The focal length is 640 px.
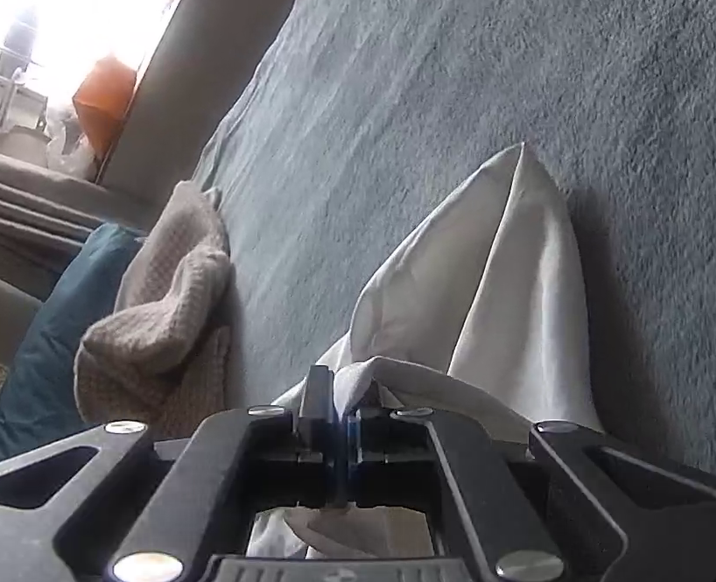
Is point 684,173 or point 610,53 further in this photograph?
point 610,53

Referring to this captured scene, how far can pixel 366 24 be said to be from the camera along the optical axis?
1.861ft

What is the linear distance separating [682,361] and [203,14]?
153.9 cm

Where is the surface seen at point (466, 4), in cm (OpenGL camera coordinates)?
(7.4, 19.0, -40.5)

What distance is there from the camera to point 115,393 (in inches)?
26.48

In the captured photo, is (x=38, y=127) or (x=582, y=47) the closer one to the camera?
(x=582, y=47)

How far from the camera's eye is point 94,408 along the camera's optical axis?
686 mm

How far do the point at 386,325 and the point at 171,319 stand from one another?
0.332 m

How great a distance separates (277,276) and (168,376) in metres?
0.194

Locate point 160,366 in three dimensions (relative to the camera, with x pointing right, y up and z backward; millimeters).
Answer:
(-192, -76, -620)

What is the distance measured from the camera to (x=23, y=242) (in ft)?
5.192

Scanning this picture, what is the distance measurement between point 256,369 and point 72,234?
1289 mm

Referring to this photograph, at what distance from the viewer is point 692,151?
214 millimetres

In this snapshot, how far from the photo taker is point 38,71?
7.209 feet

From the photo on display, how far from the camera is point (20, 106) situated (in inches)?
85.37

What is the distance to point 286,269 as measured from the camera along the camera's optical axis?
0.539 m

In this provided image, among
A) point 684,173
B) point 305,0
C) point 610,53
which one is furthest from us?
point 305,0
